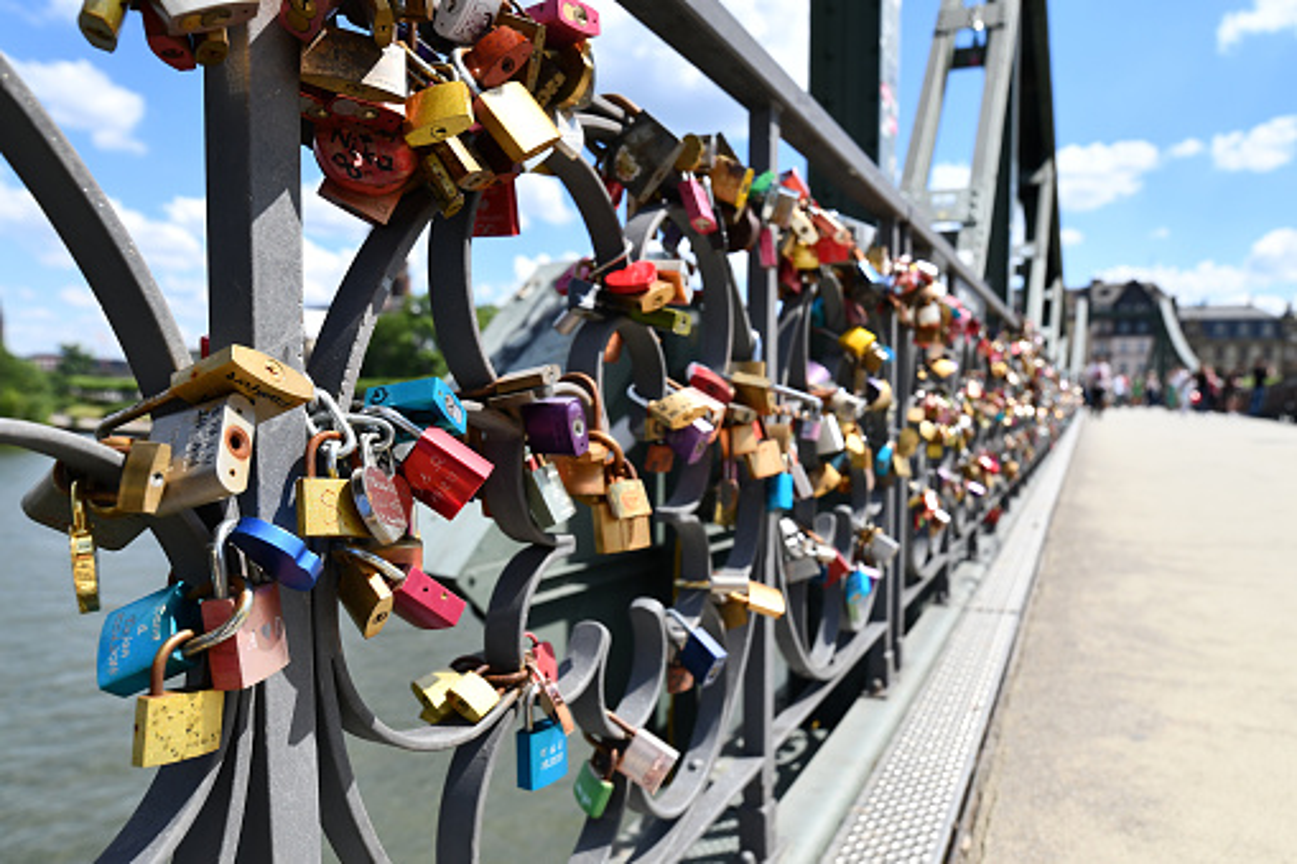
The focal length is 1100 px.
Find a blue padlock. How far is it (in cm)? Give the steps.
Pixel: (143, 638)
Edges: (100, 689), (187, 587)
Span in the image = √((187 - 100)² + (689 - 587)²) = 134 px
Physical span ≈ 5.6 cm
Depth = focal length × physical span / span in the image = 1100 × 5.6 / 134 = 46.0 cm
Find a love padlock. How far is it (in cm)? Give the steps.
Pixel: (245, 625)
Edges: (222, 523), (253, 684)
Span in the image = √((253 - 222)² + (684 - 523)²) = 164 px
Physical span ≈ 7.1 cm
Depth = focal length × physical span / span in the image = 1100 × 7.1 / 164 = 47.6 cm
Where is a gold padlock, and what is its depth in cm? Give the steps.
Pixel: (174, 717)
Edges: (169, 763), (184, 630)
Span in the image = √((184 - 169)² + (763 - 630)²) = 134 px
Physical span ≈ 5.6 cm
Depth = focal length × physical span / span in the image = 1100 × 5.6 / 134 = 46.0 cm
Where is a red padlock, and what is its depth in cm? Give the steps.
Pixel: (363, 156)
Edges: (317, 141), (414, 172)
Span in the image = √((414 - 317)² + (172 - 141)²) = 102 px
Physical span ≈ 4.9 cm
Depth = focal length × physical span / span in the image = 1100 × 4.9 / 102 = 52.8 cm
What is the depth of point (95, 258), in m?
0.468
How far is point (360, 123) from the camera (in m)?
0.521
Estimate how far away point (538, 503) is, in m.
0.657
